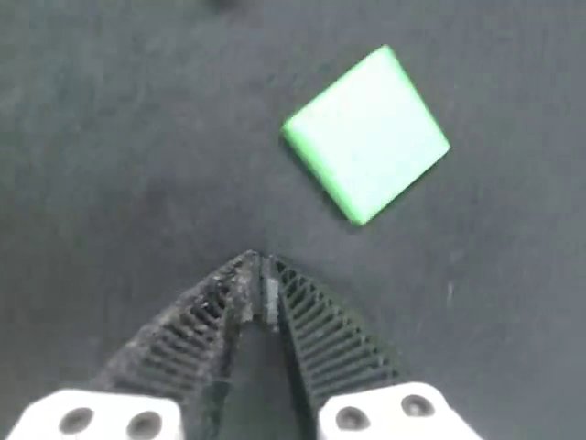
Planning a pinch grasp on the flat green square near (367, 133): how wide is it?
Looks like 1.6 in.
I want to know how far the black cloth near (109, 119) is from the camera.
About 4.4 in from the camera.
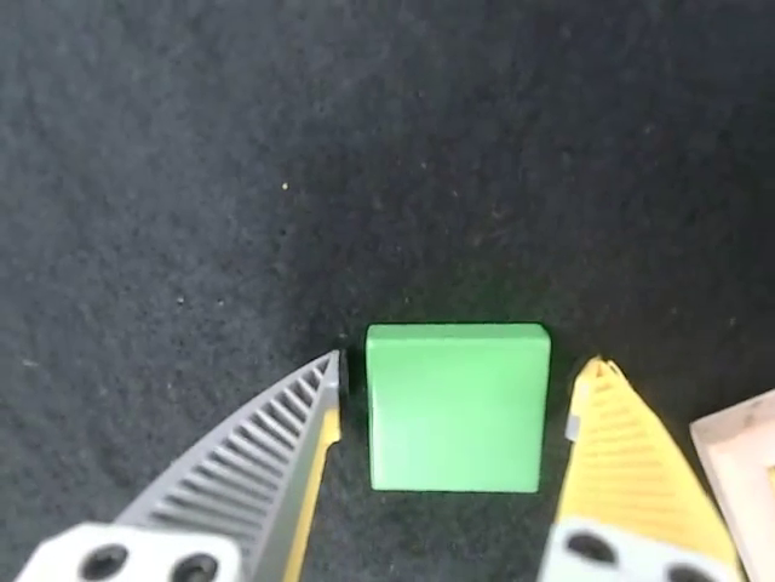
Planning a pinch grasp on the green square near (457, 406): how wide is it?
Looks like 1.4 in.
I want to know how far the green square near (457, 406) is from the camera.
About 4.5 in from the camera.
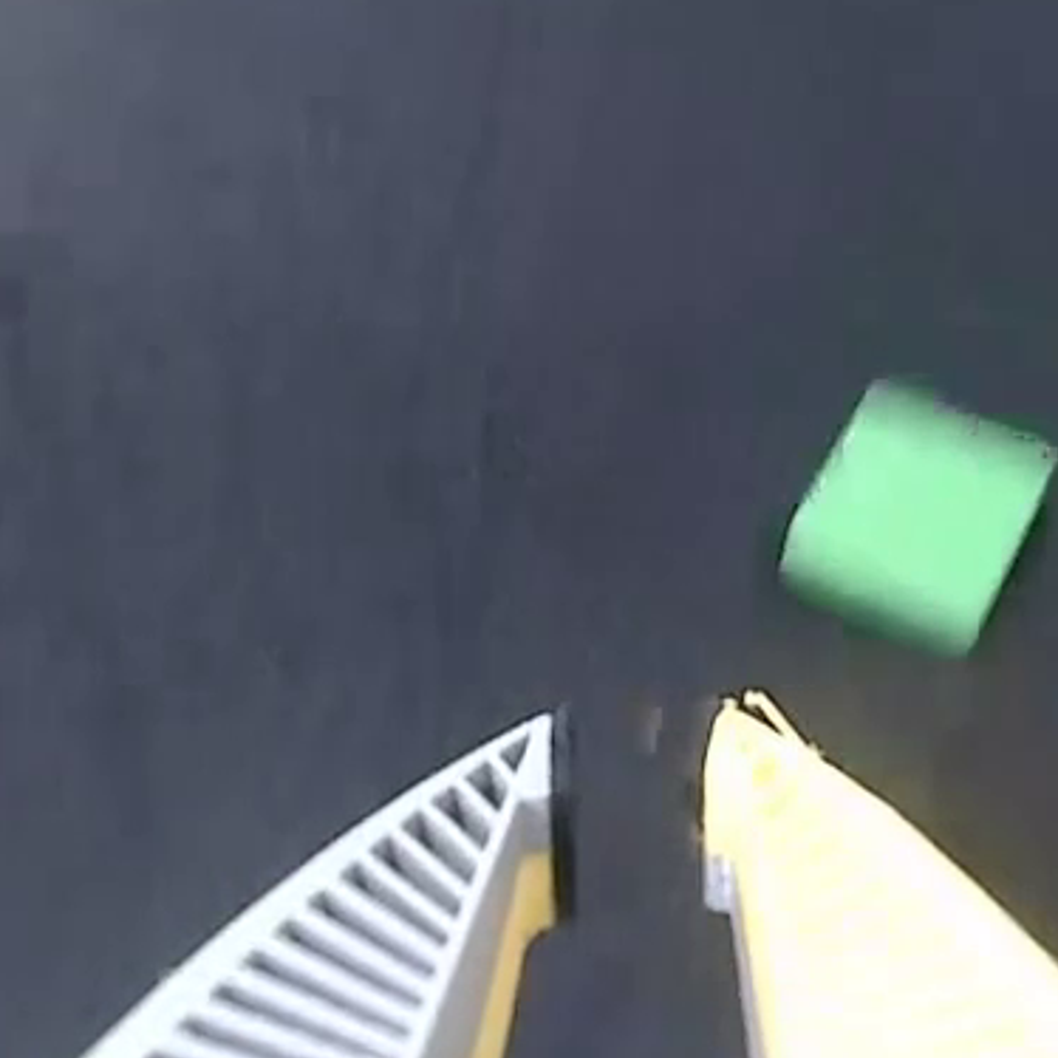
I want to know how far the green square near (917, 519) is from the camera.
About 8.5 in from the camera.
